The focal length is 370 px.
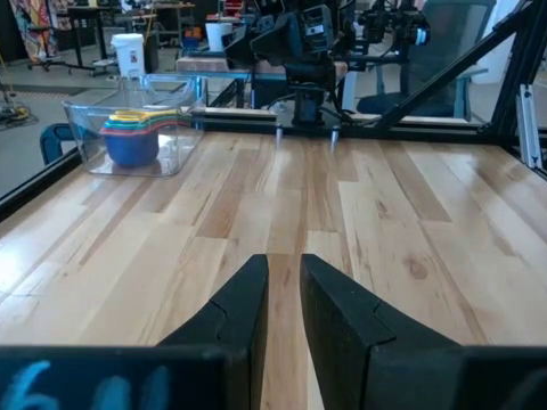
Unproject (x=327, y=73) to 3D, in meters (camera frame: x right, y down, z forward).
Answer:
(0.095, -0.235, 0.666)

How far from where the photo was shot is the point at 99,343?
0.280 m

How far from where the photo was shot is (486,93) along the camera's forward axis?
0.878 metres

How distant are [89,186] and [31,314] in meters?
0.256

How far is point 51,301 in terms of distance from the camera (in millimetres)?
317

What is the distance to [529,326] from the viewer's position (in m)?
0.319

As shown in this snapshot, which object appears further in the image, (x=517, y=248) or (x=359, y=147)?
(x=359, y=147)

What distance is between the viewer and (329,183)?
55.6 centimetres

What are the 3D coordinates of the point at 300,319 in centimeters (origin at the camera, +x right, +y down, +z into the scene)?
(2.2, 9.8, 31.5)

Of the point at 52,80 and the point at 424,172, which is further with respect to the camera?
the point at 52,80

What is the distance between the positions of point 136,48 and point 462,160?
359.3 centimetres

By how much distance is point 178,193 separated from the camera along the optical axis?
0.512 m

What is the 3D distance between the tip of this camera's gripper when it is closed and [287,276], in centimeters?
25.8

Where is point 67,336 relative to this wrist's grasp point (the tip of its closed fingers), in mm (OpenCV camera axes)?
(-169, 86, 174)

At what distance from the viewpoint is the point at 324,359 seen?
8.3cm

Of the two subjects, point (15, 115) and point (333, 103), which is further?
point (15, 115)

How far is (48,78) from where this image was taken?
14.162 ft

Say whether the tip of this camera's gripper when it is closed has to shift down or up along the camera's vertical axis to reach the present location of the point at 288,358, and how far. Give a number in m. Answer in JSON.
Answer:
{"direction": "down", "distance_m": 0.096}

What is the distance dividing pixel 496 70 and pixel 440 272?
63.1 centimetres

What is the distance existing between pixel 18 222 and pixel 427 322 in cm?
46.0

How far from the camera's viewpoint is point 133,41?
3473 mm

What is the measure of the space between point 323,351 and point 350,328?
0.020 meters

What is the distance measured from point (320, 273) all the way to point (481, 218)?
1.523 ft

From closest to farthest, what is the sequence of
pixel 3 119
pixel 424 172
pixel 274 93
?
pixel 424 172 → pixel 274 93 → pixel 3 119

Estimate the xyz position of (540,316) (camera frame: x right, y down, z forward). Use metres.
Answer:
(0.232, 0.097, 0.330)

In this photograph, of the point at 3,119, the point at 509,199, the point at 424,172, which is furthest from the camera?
the point at 3,119

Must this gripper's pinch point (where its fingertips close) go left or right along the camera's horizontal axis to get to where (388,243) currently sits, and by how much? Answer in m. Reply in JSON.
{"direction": "right", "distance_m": 0.124}
